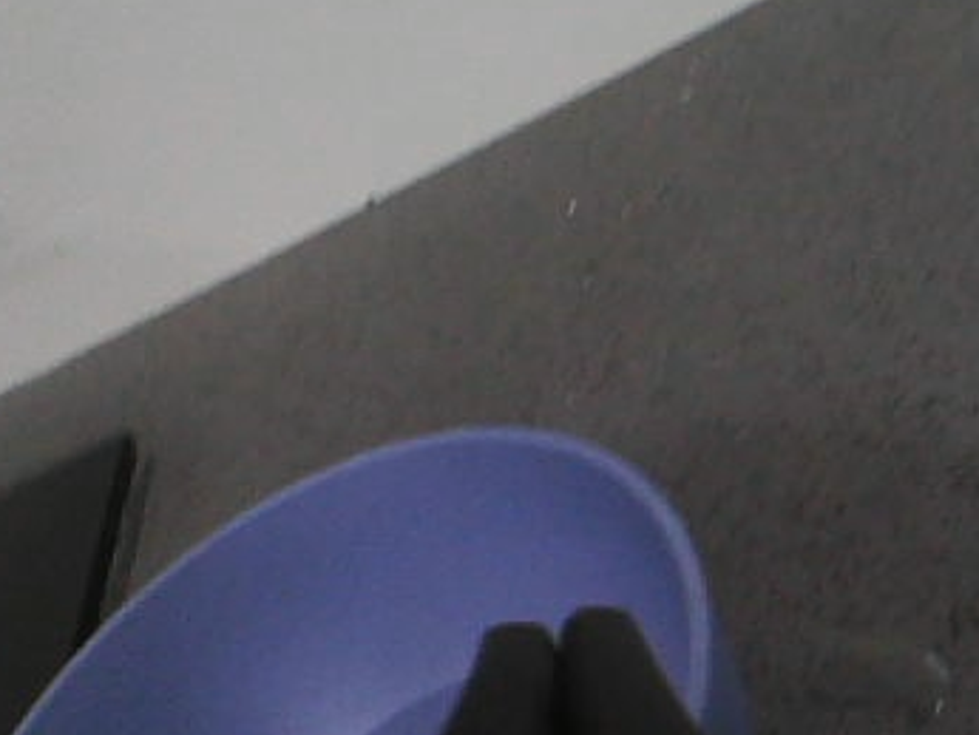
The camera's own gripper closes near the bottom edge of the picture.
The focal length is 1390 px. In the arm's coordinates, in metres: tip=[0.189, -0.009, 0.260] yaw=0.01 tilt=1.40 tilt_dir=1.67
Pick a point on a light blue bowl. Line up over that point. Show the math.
Light blue bowl: at (296, 710)
Where the gripper would land: below the picture
Error right in the picture ≈ -0.118 m
Error up in the picture ≈ 0.134 m
Picture right, in the arm's axes = (cos(yaw), sin(yaw)) = (cos(0.01), sin(0.01)) = (1.000, 0.010)
Picture up, in the arm's axes = (-sin(yaw), cos(yaw)) = (-0.010, 1.000)
Move = error right × picture right + error up × picture up = -0.118 × (1.000, 0.010) + 0.134 × (-0.010, 1.000) = (-0.119, 0.133) m
Goal = tip + move = (0.189, -0.009) + (-0.119, 0.133) = (0.070, 0.124) m
Length of the move = √((-0.119)² + 0.133²) = 0.178 m
Lined up before moving (within 0.02 m)? 0.178 ≥ 0.02, so no
